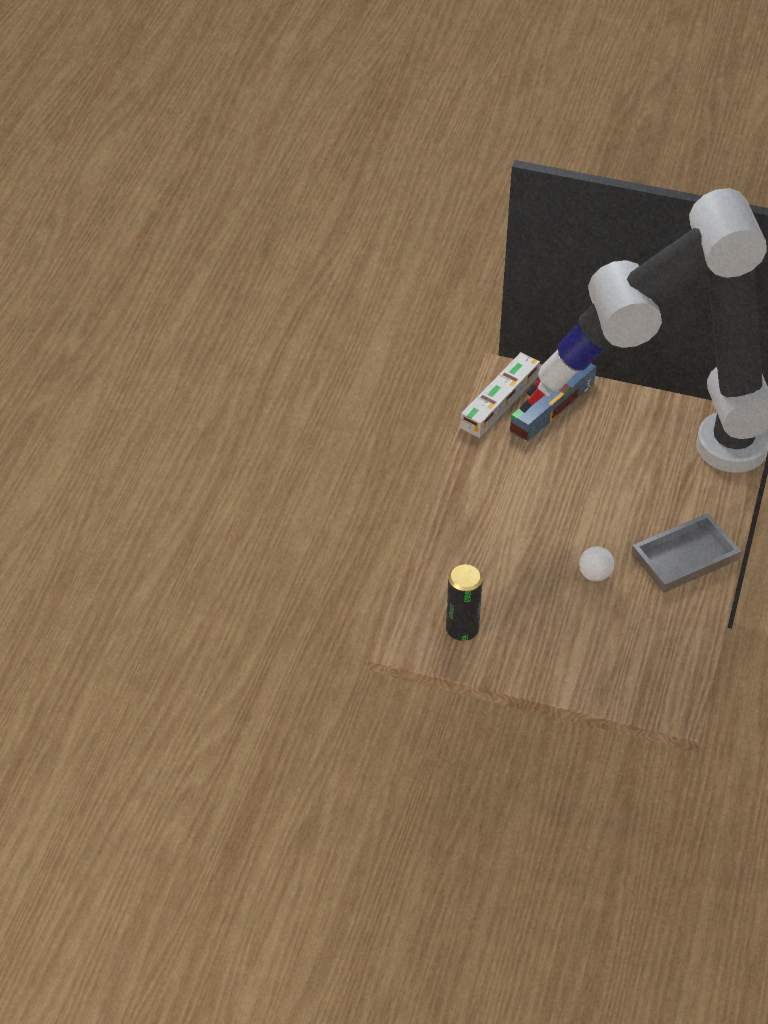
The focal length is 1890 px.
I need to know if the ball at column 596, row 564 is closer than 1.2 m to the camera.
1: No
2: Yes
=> 1
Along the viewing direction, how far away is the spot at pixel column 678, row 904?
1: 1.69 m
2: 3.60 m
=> 2
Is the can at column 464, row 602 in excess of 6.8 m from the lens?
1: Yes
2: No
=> 2
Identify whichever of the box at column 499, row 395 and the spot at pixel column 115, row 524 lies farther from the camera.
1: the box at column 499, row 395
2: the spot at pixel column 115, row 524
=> 2
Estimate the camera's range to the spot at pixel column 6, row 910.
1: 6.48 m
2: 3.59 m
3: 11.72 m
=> 2
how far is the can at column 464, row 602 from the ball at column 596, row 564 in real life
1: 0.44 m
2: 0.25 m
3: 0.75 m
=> 2
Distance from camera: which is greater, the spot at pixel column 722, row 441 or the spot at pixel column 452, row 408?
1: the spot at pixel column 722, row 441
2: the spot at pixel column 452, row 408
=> 2
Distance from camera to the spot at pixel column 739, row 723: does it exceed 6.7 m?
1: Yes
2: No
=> 2
